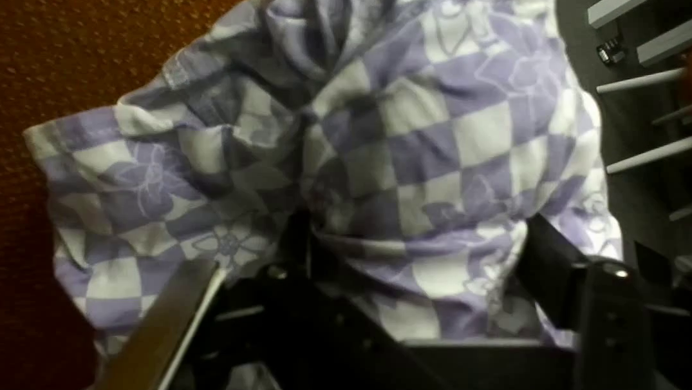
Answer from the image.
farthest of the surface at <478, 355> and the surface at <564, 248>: the surface at <564, 248>
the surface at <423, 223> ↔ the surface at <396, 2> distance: 2.3 inches
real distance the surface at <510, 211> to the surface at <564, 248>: 0.7 inches
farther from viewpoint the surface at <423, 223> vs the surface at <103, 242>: the surface at <103, 242>
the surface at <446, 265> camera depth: 4.9 inches
